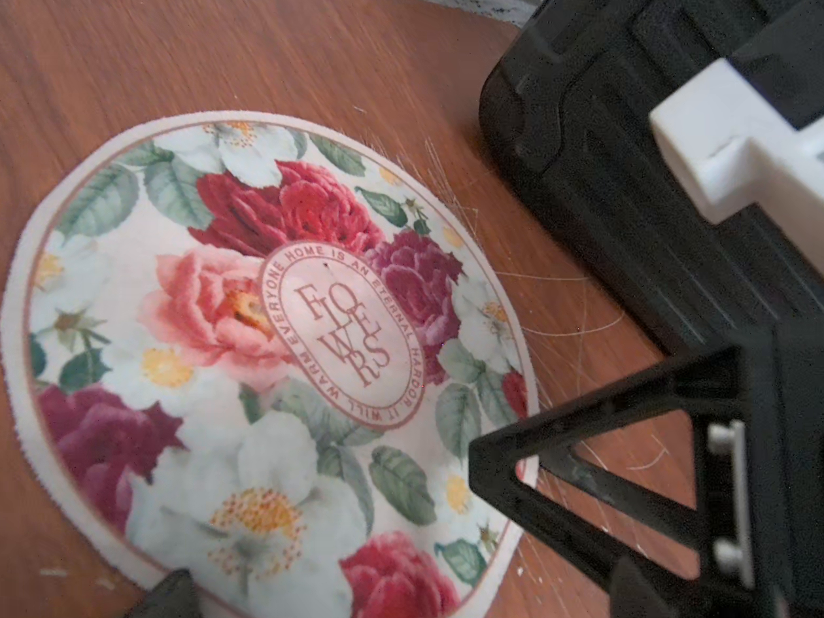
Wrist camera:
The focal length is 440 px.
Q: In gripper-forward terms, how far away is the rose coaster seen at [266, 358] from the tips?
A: To be level with the rose coaster seen at [266, 358], the gripper must still advance 5.2 centimeters.
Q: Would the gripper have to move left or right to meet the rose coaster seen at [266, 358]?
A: The side of the gripper that the rose coaster seen at [266, 358] is on is the left.
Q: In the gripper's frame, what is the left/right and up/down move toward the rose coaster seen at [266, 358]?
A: Aligning the claw with the rose coaster seen at [266, 358] in the gripper frame takes 4.2 centimeters left and 2.1 centimeters up.
